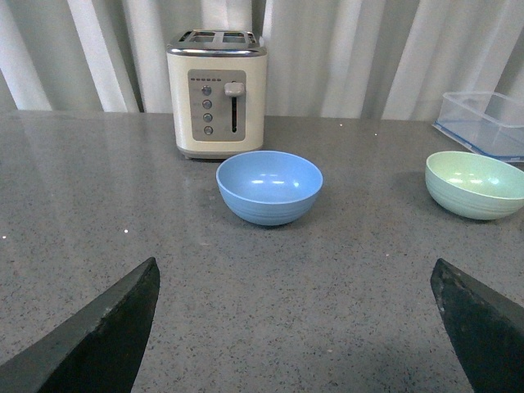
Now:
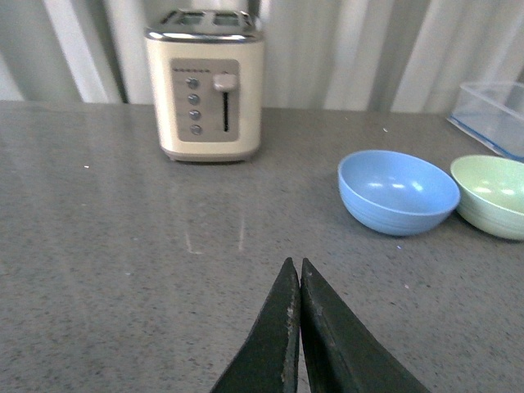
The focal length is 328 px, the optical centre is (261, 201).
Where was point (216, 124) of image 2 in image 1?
[226, 126]
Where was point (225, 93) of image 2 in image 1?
[234, 98]
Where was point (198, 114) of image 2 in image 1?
[210, 117]
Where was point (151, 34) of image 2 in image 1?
[172, 50]
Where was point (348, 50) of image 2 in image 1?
[341, 64]
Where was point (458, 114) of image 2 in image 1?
[442, 120]
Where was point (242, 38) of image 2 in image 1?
[248, 52]
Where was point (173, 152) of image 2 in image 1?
[188, 150]
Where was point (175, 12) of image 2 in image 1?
[190, 32]
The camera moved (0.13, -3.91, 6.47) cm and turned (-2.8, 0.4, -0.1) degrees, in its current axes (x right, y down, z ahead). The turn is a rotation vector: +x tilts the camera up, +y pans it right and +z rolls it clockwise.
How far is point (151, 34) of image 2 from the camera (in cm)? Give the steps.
Match in image 1: (172, 50)
Lens distortion: small
Corrected for the turn = (172, 50) rotated by (2.8, -0.4, 0.1) degrees = (168, 30)
Parallax in x = 168 - 151 = 17 px
Pixels from centre = 168 - 261 = -93 px
Depth = (focal length * move right - pixels from centre * move ahead) / parallax = (328 * 0.13 - (-93) * 6.47) / 17 = (42.64 - (-601.71)) / 17 = 644.35 / 17 = 37.9 cm
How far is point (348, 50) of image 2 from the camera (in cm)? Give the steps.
Match in image 1: (341, 64)
Lens distortion: small
Corrected for the turn = (341, 64) rotated by (2.8, -0.4, 0.1) degrees = (341, 45)
Parallax in x = 341 - 348 = -7 px, too small to triangulate
Depth ~ 63.1 cm
